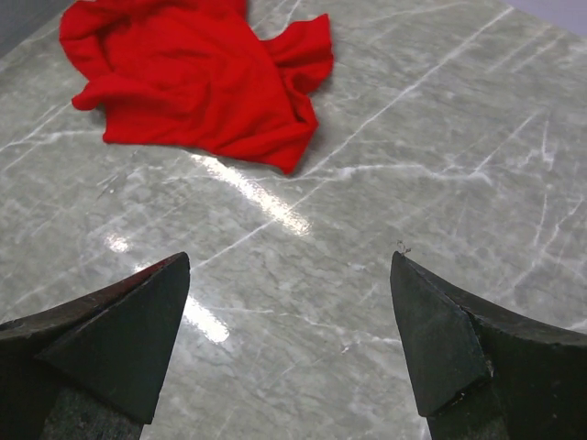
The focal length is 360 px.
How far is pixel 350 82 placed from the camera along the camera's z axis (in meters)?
0.420

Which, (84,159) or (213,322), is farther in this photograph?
(84,159)

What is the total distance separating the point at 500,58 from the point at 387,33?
5.11 inches

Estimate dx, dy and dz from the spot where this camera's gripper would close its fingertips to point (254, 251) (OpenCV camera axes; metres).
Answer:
(-0.045, 0.018, 0.244)

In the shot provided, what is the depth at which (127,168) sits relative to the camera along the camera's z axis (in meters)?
0.440

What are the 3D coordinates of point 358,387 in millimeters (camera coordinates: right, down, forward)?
(56, 165, 349)

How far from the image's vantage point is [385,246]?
37.4cm

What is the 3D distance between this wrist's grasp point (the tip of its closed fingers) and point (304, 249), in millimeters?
237

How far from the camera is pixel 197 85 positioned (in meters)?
0.404

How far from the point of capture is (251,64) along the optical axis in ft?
1.302

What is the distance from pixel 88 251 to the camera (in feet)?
1.391

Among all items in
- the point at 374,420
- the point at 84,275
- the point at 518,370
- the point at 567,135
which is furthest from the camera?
the point at 84,275

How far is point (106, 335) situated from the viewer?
88 millimetres

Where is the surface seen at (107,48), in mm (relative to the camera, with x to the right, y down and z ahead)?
(-255, -225, 472)

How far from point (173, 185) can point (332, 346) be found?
25.5 cm

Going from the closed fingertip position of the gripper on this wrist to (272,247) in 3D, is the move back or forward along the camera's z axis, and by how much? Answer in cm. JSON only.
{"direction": "forward", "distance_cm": 24.2}

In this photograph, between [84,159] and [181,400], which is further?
[84,159]

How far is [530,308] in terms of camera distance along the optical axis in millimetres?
342

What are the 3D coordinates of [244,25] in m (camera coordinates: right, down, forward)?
(-0.066, -0.227, 0.420)

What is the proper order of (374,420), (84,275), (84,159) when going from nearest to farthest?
(374,420), (84,275), (84,159)

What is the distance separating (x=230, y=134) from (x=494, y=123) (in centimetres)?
28.6

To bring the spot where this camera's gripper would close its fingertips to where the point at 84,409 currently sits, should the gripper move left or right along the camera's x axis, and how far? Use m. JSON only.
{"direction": "left", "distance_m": 0.043}

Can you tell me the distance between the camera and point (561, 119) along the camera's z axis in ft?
1.230

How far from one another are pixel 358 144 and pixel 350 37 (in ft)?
0.459

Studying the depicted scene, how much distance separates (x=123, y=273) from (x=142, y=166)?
13.0 cm

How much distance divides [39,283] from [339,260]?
0.356m

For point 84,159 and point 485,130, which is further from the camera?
point 84,159
